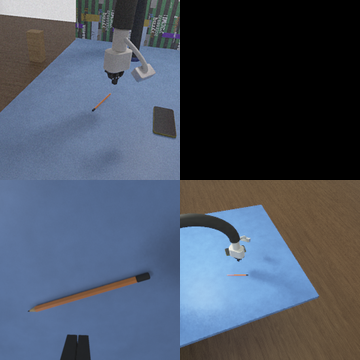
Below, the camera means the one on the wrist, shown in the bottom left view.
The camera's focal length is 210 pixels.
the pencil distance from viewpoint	22.4cm
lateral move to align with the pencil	Right 0.6cm
